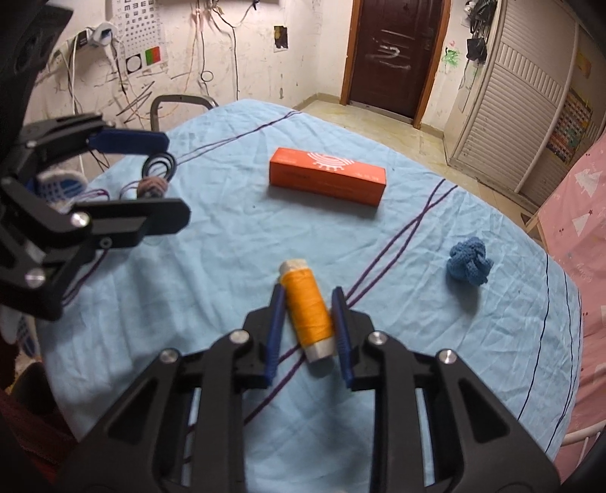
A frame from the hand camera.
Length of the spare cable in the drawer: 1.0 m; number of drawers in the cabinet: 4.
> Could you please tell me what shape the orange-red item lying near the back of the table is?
A long rectangular box
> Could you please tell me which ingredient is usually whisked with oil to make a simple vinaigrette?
Vinegar
> is the point at x=245, y=353 nearer to camera compared to the point at x=437, y=147
Yes.
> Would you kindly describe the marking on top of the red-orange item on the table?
A white design of radiating lines
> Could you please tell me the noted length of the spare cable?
The spare cable's noted length is 1.0 m.
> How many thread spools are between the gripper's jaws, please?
There is one thread spool between the jaws.
> Work out how far the point at x=423, y=267 is from the blue sheet near x=227, y=247. Report lengths in millimeters. Digits only.
134
> What's the depth of the blue sheet near x=227, y=247 in this frame, in millimeters? Digits only.
147
